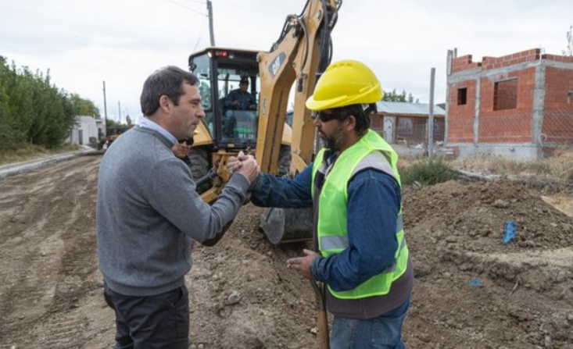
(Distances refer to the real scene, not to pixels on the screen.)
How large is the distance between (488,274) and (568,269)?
76 centimetres

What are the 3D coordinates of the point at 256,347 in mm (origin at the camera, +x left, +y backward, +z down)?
(240, -3613, 1367)

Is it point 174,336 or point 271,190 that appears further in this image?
point 271,190

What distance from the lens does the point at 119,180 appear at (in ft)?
6.43

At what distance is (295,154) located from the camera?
4922mm

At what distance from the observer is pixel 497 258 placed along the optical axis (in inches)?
200

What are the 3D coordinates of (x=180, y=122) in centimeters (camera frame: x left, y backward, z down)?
(48, -210, -24)

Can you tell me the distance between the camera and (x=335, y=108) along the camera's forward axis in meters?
2.04

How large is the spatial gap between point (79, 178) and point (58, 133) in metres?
16.2

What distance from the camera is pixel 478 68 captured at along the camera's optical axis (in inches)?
644

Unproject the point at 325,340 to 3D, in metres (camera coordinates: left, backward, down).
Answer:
(-0.21, -2.44, 0.89)

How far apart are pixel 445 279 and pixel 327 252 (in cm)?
355

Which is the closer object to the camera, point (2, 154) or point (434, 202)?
point (434, 202)

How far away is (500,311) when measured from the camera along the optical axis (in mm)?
4363

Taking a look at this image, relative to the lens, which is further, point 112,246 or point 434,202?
point 434,202

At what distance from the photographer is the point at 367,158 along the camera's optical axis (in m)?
1.89

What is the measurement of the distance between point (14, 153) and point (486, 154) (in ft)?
67.2

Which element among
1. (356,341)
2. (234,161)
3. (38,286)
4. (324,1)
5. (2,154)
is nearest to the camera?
(356,341)

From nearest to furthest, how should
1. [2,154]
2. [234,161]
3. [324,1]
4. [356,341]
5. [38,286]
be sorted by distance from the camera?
[356,341] → [234,161] → [324,1] → [38,286] → [2,154]

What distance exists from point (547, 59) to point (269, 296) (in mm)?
13347

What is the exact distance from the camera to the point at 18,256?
20.5 ft

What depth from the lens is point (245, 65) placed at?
8.31 meters

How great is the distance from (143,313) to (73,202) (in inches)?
366
